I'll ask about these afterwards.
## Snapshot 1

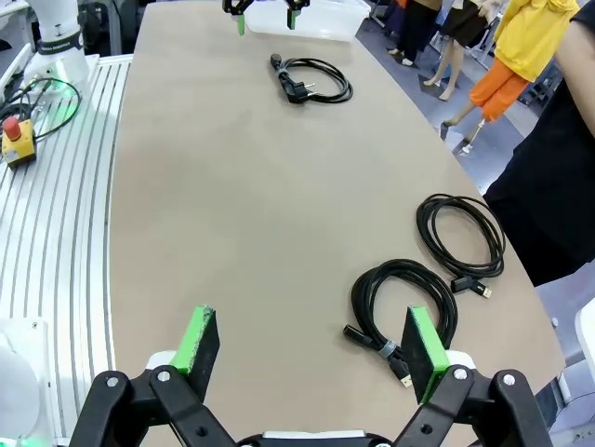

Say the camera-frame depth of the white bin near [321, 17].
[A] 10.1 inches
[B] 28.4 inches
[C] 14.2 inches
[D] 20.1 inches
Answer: [B] 28.4 inches
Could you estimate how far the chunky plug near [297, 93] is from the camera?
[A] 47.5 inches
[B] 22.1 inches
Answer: [B] 22.1 inches
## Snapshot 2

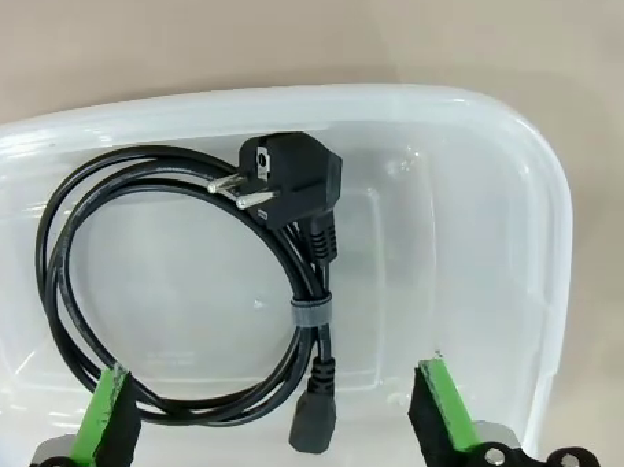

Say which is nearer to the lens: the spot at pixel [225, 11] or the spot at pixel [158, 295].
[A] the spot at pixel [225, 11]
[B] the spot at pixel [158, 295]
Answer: [A] the spot at pixel [225, 11]
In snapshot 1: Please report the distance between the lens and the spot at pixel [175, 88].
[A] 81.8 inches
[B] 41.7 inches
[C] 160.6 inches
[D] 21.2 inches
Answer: [D] 21.2 inches
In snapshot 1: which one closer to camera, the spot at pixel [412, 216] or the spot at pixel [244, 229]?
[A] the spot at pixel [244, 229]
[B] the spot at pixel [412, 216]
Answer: [A] the spot at pixel [244, 229]
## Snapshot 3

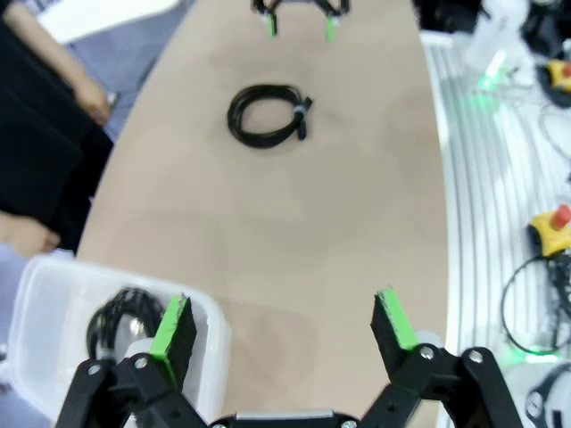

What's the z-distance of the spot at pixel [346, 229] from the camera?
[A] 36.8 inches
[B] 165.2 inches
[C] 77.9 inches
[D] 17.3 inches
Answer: [D] 17.3 inches
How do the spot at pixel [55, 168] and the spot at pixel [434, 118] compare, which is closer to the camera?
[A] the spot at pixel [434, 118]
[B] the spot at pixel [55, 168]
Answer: [A] the spot at pixel [434, 118]
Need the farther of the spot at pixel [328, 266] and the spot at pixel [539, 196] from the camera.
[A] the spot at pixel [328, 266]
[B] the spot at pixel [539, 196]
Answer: [B] the spot at pixel [539, 196]
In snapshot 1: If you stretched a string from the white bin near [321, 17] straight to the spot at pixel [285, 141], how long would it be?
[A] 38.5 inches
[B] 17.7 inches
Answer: [B] 17.7 inches
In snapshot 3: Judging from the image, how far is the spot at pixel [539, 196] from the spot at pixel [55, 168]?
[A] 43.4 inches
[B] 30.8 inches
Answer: [A] 43.4 inches
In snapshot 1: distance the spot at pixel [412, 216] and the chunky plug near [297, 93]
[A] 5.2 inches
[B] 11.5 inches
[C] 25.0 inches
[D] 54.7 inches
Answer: [B] 11.5 inches
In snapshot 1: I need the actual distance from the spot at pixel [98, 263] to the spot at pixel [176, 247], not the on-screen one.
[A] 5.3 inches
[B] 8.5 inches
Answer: [B] 8.5 inches
